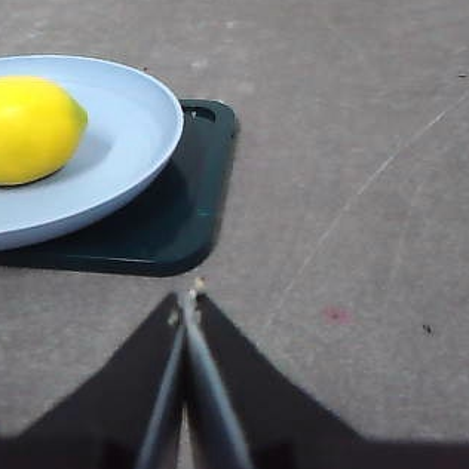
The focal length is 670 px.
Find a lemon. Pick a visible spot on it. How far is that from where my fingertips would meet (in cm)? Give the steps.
Where the fingertips would meet: at (190, 341), depth ≈ 12.3 cm
Lemon: at (3, 129), depth ≈ 32.9 cm
Forward = object depth - fingertip depth = 32.9 - 12.3 = 20.6 cm
Right of the fingertips ≈ -9.0 cm
Down from the fingertips ≈ -5.5 cm
Straight-line distance = √(forward² + right² + down²) = √(20.6² + (-9.0)² + (-5.5)²) = 23.1 cm
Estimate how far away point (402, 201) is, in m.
0.35
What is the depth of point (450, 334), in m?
0.28
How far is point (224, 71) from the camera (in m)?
0.49
